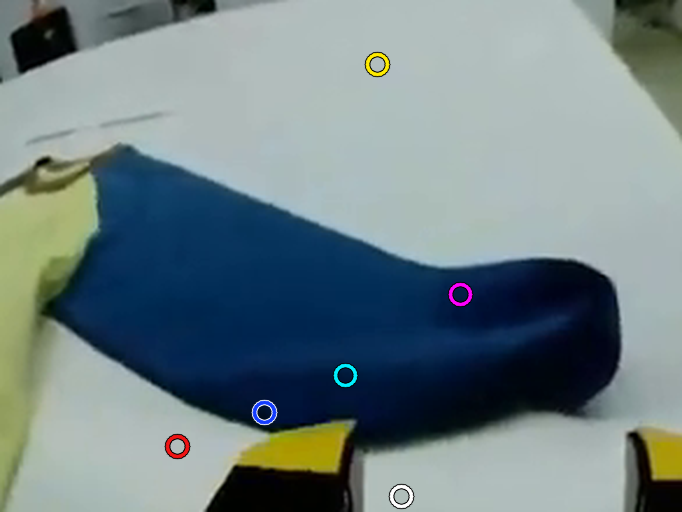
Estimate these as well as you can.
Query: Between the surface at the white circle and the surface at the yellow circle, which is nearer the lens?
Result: Should be the surface at the white circle.
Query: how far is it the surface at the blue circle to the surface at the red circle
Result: I'd say 0.044 metres.
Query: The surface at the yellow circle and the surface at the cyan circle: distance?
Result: It comes to 0.330 metres.
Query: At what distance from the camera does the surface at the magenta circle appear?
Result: Around 0.202 metres.
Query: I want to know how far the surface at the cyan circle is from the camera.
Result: 0.190 metres from the camera.
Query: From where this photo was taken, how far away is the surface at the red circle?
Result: The surface at the red circle sits about 0.194 metres away.
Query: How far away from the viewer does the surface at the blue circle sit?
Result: Depth: 0.192 metres.
